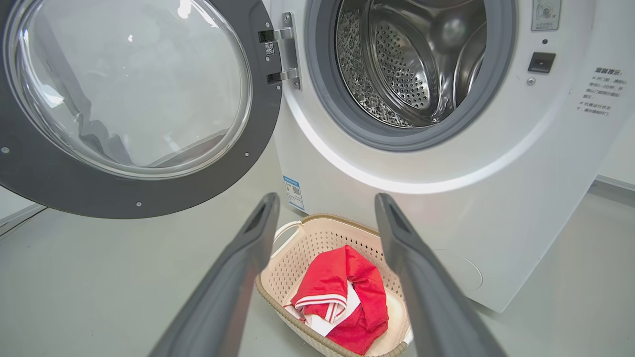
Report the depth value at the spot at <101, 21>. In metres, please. About 0.268 m
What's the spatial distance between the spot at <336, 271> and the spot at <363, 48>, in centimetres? About 60.0 cm
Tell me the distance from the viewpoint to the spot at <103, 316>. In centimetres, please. About 51.6 cm
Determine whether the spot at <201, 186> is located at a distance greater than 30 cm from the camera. Yes
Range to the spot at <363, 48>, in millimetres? About 691 mm
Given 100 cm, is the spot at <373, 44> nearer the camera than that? Yes
